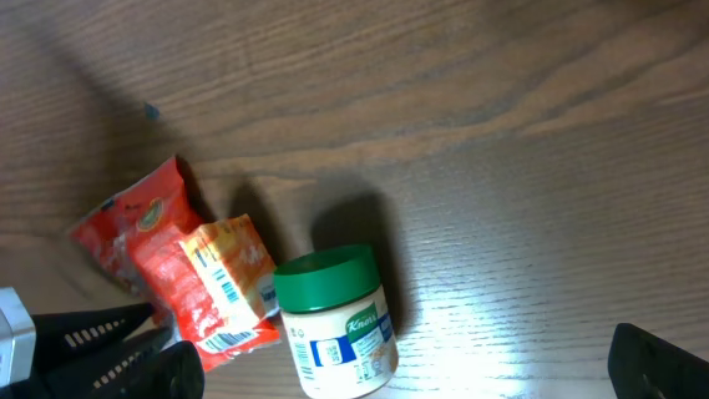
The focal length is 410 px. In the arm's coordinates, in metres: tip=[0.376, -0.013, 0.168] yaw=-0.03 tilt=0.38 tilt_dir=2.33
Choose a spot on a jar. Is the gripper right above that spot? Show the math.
Jar: pixel (328, 284)
Spot straight below the gripper: (470, 231)
Error right in the picture ≈ -0.073 m
Error up in the picture ≈ -0.024 m
Picture right, in the arm's axes = (cos(yaw), sin(yaw)) = (cos(-0.03), sin(-0.03)) = (1.000, -0.030)
Picture up, in the arm's axes = (-sin(yaw), cos(yaw)) = (0.030, 1.000)
Move = error right × picture right + error up × picture up = -0.073 × (1.000, -0.030) + (-0.024) × (0.030, 1.000) = (-0.074, -0.022) m
Target = tip + move = (0.376, -0.013) + (-0.074, -0.022) = (0.302, -0.035) m
Length of the move = √((-0.074)² + (-0.022)²) = 0.077 m
Lined up (within 0.02 m)? 0.077 ≥ 0.02, so no
